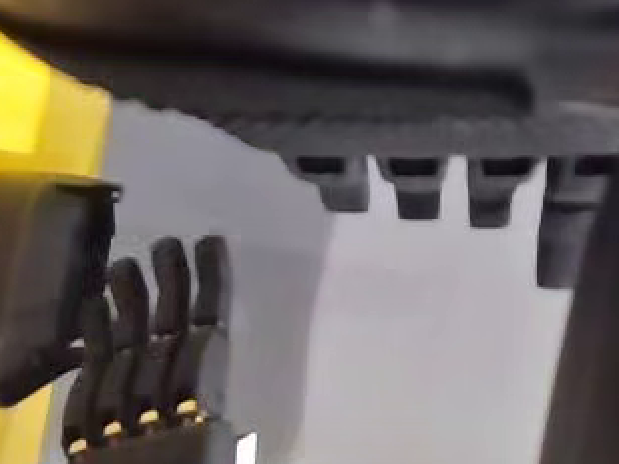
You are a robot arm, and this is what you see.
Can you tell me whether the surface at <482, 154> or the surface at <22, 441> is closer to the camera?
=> The surface at <482, 154>
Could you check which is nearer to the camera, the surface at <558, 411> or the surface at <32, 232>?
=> The surface at <558, 411>
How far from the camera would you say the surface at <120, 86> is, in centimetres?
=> 7.1 centimetres
